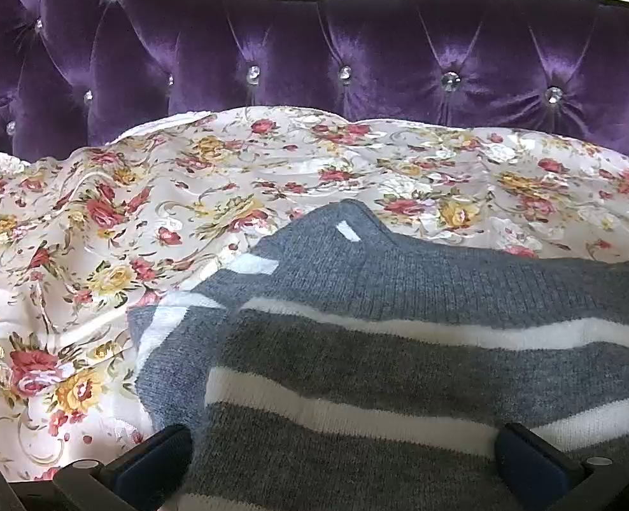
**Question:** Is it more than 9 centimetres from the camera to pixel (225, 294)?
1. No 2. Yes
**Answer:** 2. Yes

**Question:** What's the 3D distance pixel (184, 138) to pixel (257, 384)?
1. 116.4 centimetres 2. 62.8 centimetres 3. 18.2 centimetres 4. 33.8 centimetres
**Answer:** 4. 33.8 centimetres

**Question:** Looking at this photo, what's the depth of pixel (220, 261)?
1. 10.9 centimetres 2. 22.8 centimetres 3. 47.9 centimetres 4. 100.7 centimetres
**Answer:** 2. 22.8 centimetres

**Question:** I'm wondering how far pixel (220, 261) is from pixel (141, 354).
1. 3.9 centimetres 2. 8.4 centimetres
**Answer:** 2. 8.4 centimetres

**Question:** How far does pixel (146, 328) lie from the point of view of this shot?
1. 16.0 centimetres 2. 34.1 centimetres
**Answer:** 1. 16.0 centimetres

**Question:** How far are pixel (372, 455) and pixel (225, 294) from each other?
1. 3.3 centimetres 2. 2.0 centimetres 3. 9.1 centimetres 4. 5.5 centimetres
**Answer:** 3. 9.1 centimetres

